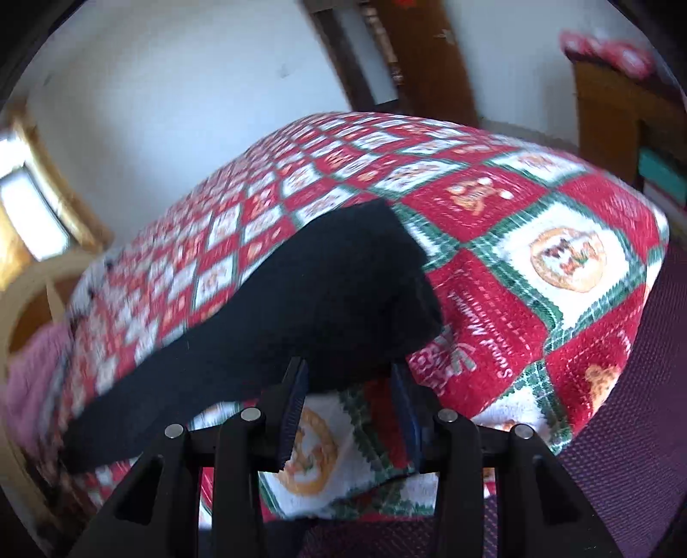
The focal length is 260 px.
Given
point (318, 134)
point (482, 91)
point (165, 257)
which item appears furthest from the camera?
point (482, 91)

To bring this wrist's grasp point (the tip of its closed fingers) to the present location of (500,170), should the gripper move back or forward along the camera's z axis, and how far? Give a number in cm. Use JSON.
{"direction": "forward", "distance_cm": 6.4}

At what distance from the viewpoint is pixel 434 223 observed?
0.589 ft

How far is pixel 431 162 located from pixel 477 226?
15.9cm

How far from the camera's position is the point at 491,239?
14.4cm

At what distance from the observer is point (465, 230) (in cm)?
16.0

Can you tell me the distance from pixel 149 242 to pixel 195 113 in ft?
5.339

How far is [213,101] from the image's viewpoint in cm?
159.8

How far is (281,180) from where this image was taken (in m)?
0.550

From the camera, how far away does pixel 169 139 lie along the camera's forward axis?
163.2 centimetres

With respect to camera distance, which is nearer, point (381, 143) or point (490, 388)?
point (490, 388)

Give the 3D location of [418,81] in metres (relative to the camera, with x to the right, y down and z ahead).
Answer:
(0.738, -2.214, 1.996)

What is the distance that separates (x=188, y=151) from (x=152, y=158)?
362 millimetres

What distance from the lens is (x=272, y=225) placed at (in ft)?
1.259

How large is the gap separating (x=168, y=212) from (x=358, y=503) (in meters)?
1.438

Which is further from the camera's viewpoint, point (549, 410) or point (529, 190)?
point (529, 190)

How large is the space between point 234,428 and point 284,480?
3.61 inches

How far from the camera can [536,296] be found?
0.358ft

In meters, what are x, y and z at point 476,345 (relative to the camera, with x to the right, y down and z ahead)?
(0.062, 0.024, 0.114)

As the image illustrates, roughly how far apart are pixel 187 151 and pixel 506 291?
258.4 cm

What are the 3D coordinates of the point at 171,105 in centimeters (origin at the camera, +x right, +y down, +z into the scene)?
(-152.1, -163.8, 143.6)

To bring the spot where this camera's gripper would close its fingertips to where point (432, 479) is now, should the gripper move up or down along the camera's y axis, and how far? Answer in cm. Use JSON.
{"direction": "down", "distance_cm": 5.5}

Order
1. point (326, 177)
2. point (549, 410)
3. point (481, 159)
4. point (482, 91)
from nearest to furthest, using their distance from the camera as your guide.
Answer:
point (549, 410) < point (481, 159) < point (326, 177) < point (482, 91)

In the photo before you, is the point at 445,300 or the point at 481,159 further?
the point at 481,159

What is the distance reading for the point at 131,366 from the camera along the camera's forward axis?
336 mm

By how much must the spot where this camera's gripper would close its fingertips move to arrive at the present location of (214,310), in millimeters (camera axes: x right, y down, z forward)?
(-164, -18, 165)

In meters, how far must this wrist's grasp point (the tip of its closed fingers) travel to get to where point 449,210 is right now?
0.136
